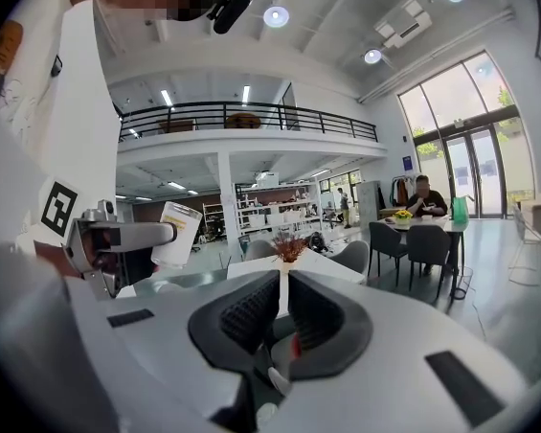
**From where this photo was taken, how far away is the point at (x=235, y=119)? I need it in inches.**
That's 118.2 in.

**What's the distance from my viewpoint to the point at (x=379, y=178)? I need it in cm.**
Close to 451.1 cm.

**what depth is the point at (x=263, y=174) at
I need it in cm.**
305.3 cm or so.

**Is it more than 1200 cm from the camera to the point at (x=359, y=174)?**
no

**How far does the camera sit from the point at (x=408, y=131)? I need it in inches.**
The camera is 116.5 in from the point at (x=408, y=131).

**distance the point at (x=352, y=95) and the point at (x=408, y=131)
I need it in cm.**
I'd say 245.7 cm.

